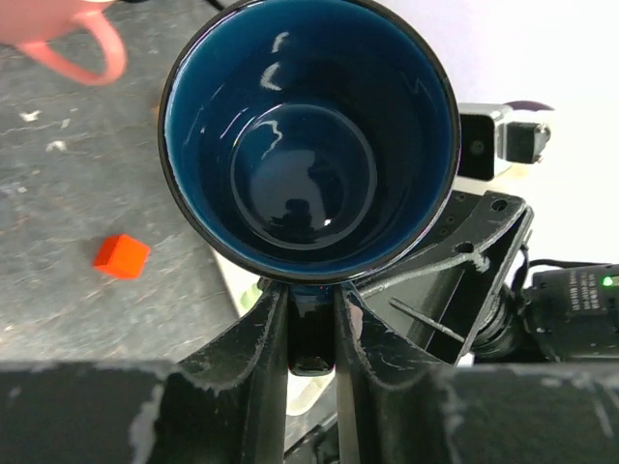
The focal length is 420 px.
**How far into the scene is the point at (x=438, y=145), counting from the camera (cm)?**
13.0 centimeters

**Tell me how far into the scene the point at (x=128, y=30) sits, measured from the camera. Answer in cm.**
35.4 centimeters

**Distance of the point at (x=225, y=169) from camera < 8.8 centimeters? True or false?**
false

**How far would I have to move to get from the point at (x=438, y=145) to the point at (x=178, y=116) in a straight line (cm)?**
7.8 centimeters

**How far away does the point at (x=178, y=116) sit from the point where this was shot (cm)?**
11.8 centimeters

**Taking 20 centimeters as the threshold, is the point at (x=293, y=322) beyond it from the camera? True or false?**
false

